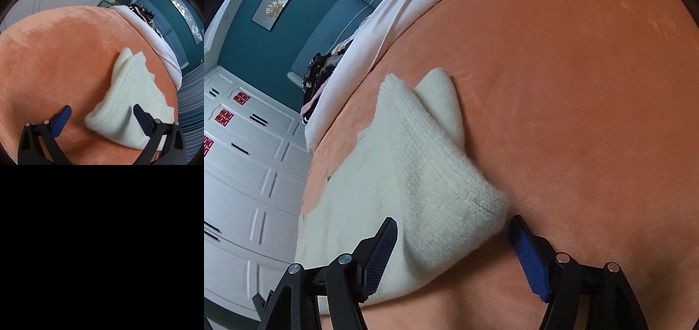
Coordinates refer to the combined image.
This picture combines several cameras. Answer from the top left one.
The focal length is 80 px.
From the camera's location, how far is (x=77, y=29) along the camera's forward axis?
17.5cm

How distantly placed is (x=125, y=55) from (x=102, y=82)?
10.9 centimetres

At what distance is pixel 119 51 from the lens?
243 mm

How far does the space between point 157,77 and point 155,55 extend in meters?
0.421

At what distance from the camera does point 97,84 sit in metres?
0.152

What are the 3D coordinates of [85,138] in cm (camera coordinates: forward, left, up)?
(10.1, 2.6, -8.8)

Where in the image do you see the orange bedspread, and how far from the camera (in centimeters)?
[63, 57], 12.9 centimeters

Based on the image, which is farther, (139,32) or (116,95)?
(139,32)

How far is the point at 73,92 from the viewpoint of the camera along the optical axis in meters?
0.121

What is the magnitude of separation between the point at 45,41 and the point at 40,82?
3.55 inches

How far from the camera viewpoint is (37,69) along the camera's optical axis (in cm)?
9.5

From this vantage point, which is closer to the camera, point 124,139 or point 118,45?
point 124,139

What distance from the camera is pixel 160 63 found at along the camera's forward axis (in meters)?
0.623

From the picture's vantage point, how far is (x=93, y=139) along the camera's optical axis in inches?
4.19

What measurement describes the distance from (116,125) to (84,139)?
0.056 meters

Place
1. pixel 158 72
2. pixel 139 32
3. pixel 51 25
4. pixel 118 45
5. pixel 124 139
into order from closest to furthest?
pixel 124 139, pixel 51 25, pixel 118 45, pixel 158 72, pixel 139 32

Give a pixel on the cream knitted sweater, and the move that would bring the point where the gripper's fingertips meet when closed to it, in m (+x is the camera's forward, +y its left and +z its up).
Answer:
(132, 94), offset (0.025, -0.066, 0.011)

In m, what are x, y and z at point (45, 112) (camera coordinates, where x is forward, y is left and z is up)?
(0.085, 0.080, -0.042)

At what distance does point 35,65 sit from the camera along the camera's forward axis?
0.095 m
